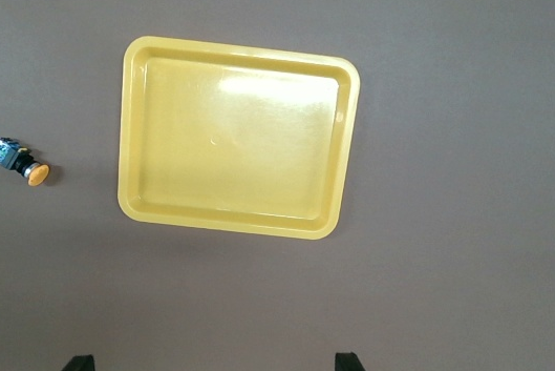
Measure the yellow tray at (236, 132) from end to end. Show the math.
Real span ~ 33.0 cm
Opposite edges: (121, 126), (348, 150)
Span in the image = sqrt((348 - 121)**2 + (150 - 126)**2) = 228 px
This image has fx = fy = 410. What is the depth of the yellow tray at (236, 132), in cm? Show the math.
Depth = focal length * real span / span in the image = 410 * 33.0 / 228 = 59.3 cm
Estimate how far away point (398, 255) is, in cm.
65.0
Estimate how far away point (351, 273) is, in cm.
65.7
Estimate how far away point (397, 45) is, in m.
0.580
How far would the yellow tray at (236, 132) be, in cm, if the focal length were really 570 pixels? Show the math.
Depth = focal length * real span / span in the image = 570 * 33.0 / 228 = 82.5 cm
